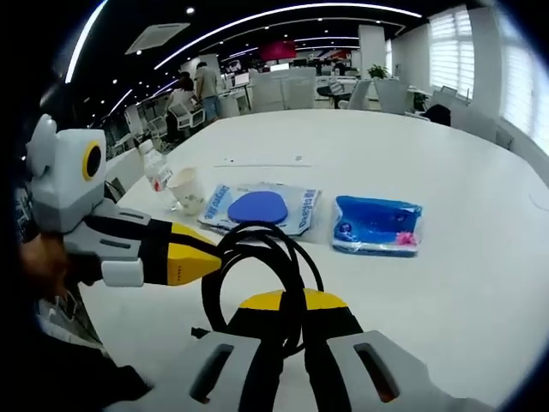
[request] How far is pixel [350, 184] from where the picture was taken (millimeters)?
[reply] approximately 356 mm
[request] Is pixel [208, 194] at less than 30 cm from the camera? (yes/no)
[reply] no
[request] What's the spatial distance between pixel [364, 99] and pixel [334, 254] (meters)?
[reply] approximately 1.704 m
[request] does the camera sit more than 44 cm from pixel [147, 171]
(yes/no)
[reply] no
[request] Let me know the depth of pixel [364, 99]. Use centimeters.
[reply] approximately 137.7 cm
